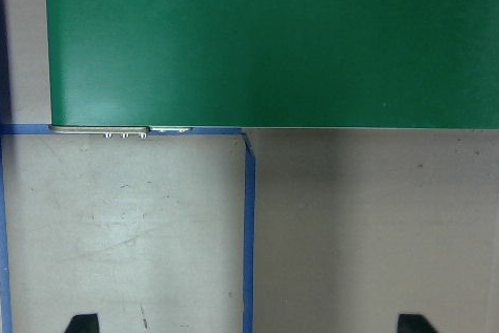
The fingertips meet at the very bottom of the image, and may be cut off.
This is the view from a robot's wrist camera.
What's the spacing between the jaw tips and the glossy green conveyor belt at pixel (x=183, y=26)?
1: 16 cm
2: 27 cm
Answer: 2: 27 cm
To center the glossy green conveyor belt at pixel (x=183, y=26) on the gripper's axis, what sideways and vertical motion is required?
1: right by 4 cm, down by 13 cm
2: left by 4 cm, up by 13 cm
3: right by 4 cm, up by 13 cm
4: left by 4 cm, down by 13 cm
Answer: 2: left by 4 cm, up by 13 cm
